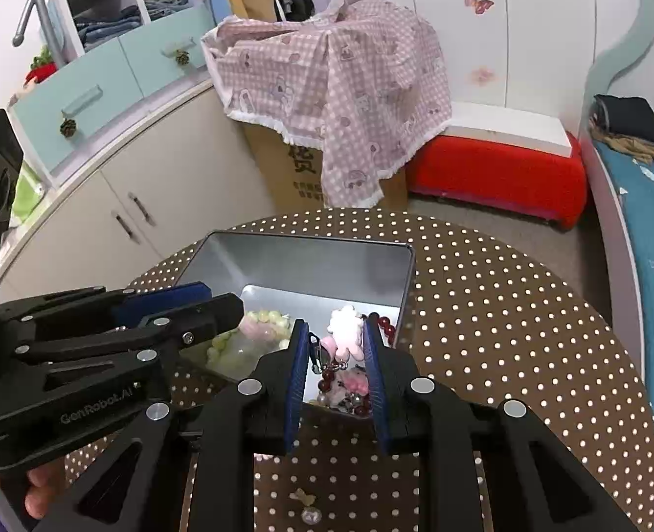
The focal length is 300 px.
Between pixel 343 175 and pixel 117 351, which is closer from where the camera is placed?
pixel 117 351

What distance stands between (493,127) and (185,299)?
1196 millimetres

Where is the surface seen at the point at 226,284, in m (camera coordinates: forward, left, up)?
(0.229, 0.079, -0.015)

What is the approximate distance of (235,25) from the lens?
2.315ft

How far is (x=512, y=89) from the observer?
98.0 cm

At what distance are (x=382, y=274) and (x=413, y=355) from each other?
0.058 meters

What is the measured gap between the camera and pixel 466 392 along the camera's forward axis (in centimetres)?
16.0

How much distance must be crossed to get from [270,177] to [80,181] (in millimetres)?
695

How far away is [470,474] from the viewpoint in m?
0.043

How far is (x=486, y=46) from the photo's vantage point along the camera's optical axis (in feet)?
2.930

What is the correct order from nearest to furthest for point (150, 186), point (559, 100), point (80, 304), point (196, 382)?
point (80, 304)
point (196, 382)
point (150, 186)
point (559, 100)

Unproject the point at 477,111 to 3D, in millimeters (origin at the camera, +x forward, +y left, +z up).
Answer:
(1047, -637, 649)

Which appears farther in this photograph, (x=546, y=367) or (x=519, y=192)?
(x=519, y=192)

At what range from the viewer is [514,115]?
0.992m

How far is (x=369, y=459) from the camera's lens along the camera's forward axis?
0.488 ft

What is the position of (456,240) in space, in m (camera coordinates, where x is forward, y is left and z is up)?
(0.238, -0.108, 0.021)

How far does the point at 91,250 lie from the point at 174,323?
760 millimetres

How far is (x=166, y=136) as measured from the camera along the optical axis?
2.418 ft

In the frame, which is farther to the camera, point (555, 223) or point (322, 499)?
point (555, 223)

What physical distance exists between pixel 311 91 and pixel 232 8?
0.554 m

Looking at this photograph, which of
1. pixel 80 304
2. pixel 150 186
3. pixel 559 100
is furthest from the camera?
pixel 559 100

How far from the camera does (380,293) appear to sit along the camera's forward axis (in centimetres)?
20.0

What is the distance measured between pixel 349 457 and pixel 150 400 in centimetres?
12.5
